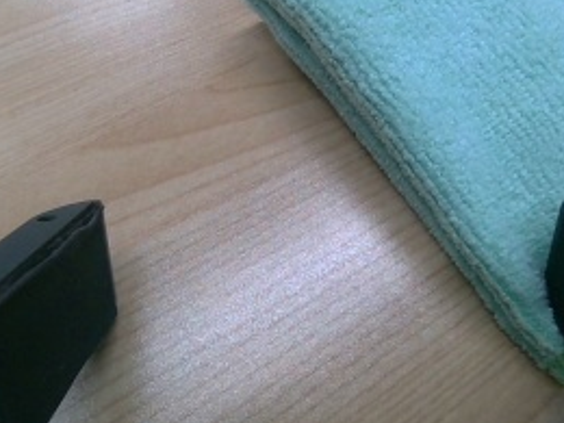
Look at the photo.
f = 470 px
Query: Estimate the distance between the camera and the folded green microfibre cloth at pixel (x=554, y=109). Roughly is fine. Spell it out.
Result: ten centimetres
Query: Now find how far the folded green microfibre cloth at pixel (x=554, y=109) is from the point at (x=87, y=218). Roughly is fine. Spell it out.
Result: ten centimetres
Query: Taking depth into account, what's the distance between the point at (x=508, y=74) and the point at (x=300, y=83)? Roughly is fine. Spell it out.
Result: five centimetres
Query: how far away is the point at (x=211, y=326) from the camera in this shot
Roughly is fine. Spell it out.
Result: ten centimetres
